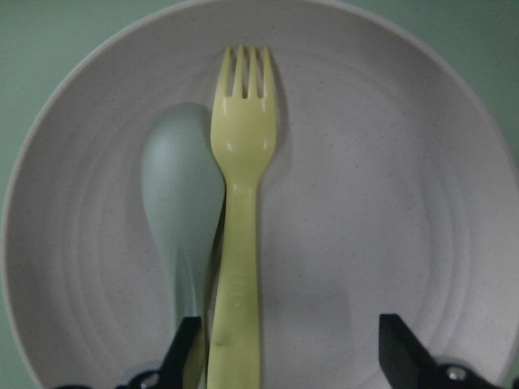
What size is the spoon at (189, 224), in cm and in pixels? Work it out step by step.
Actual span ≈ 8.5 cm
Edges: (167, 110), (204, 301)
Span in the image = √((204 − 167)² + (301 − 110)²) = 195 px
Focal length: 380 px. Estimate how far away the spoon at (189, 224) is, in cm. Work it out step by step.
Distance from the camera = focal length × actual span ÷ span in the image = 380 × 8.5 ÷ 195 = 16.6 cm
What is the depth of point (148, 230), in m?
0.166
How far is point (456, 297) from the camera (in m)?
0.156
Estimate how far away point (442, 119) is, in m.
0.148
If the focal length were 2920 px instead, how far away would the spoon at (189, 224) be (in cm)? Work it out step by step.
Distance from the camera = focal length × actual span ÷ span in the image = 2920 × 8.5 ÷ 195 = 127.3 cm
